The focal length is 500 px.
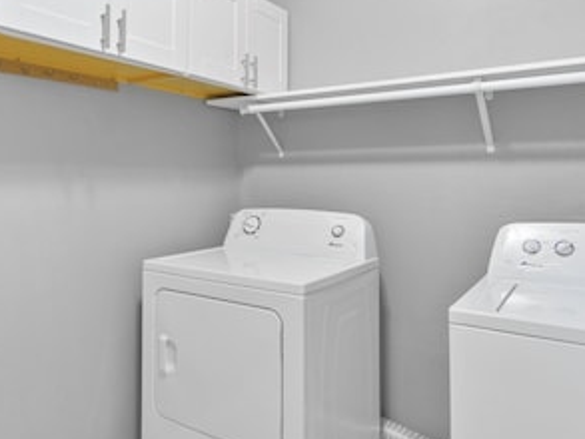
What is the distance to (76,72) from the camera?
171 cm

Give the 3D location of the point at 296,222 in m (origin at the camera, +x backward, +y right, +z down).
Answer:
(-2.20, 0.00, 0.00)

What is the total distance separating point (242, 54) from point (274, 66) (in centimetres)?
26

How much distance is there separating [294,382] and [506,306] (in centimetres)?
66

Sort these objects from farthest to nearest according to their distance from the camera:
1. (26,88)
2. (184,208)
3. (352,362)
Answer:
(184,208) → (352,362) → (26,88)

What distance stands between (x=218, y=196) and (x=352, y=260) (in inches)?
32.3

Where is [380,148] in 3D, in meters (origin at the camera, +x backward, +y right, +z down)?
(-2.24, 0.37, -0.32)

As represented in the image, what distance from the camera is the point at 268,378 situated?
166 centimetres

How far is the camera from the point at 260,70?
7.28 feet

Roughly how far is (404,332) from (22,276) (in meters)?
1.53

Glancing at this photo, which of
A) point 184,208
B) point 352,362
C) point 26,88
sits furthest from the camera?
point 184,208

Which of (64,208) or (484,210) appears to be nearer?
(64,208)

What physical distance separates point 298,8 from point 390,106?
0.69 metres

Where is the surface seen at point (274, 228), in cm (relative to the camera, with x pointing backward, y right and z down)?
(-224, -9, 3)

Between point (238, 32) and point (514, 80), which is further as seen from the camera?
point (238, 32)

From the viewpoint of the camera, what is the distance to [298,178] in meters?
2.46

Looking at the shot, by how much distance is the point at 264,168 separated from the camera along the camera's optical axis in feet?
8.42

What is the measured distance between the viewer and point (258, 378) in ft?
5.49

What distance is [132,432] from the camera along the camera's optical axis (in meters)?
2.08

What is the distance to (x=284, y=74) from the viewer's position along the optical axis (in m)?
2.40

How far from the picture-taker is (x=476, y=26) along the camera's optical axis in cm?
203

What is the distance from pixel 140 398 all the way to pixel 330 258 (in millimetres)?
966

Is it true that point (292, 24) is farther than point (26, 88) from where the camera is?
Yes
